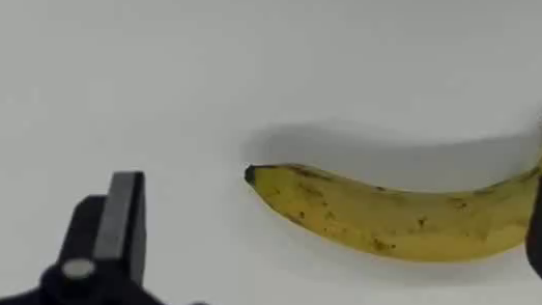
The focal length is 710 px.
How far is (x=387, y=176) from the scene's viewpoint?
436mm

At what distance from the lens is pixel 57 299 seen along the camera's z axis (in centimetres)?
10.8

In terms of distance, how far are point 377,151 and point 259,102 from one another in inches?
3.01

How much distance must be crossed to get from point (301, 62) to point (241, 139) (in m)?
0.059

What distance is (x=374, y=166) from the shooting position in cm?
43.6

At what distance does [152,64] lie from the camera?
1.415ft

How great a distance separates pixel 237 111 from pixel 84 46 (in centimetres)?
10.4

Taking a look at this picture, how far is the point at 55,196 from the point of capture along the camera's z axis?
1.476ft

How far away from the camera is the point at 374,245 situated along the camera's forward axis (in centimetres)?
40.8

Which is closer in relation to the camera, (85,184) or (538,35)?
(538,35)

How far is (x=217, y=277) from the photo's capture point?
454 mm

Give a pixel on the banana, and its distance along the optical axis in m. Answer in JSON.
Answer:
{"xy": [407, 223], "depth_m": 0.405}

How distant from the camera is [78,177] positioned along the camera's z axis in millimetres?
447

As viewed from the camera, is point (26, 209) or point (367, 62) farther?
point (26, 209)

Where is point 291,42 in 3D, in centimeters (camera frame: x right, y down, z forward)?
(1.2, -6.6, 42.5)

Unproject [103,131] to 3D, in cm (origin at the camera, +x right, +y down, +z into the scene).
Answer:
(-10.7, -1.3, 44.1)
